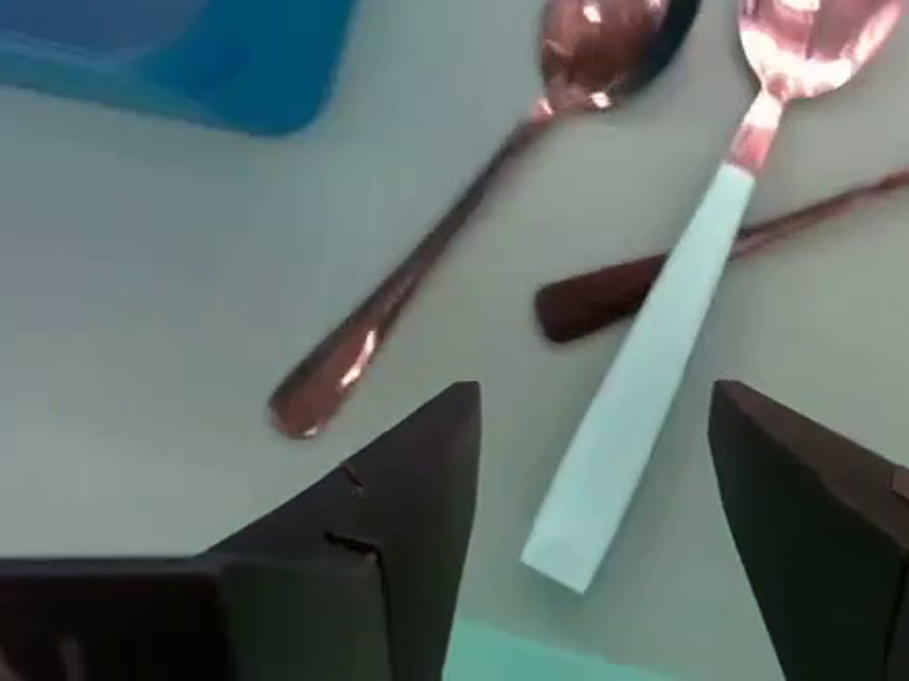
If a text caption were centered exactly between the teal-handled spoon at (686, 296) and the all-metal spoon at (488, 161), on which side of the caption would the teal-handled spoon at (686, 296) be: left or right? right
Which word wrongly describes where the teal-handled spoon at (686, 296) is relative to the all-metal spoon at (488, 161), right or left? left
